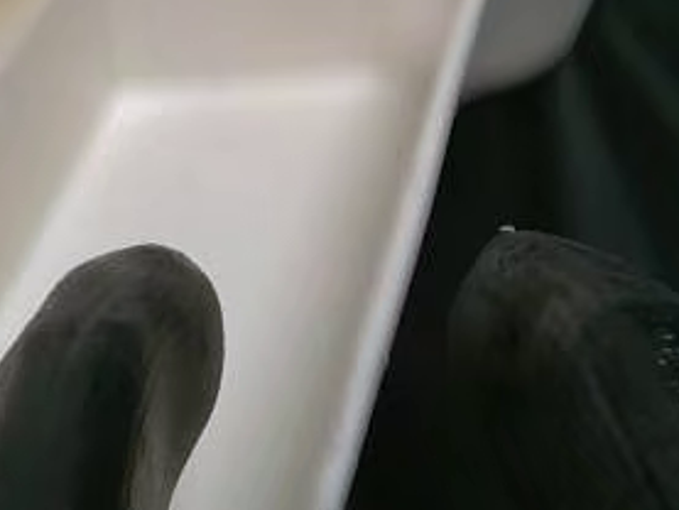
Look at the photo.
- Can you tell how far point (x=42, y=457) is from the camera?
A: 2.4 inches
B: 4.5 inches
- A
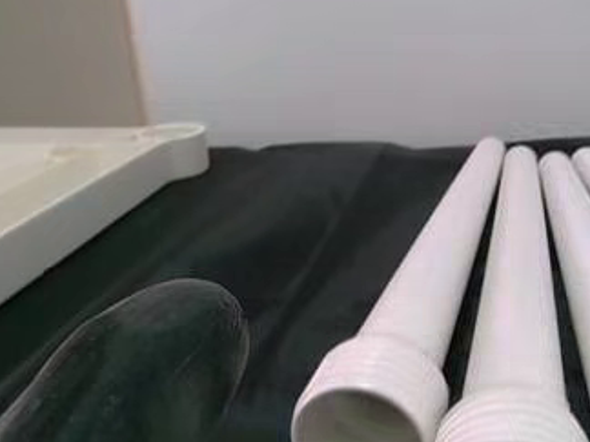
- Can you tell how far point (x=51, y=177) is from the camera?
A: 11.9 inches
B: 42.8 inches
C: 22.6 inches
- C
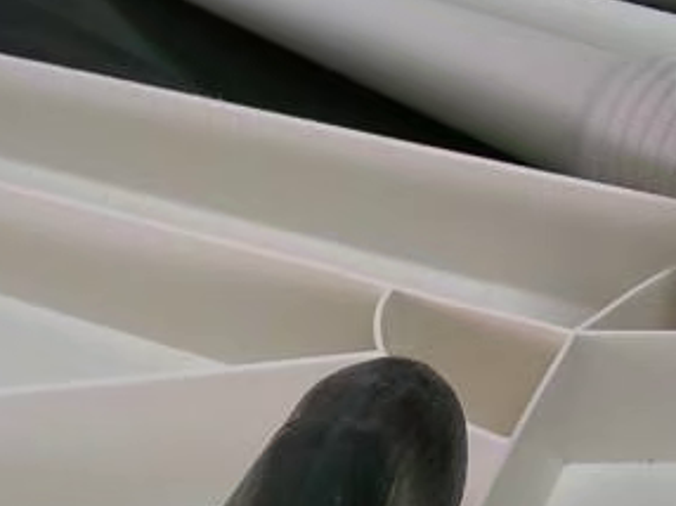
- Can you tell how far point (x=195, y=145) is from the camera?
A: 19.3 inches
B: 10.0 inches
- B
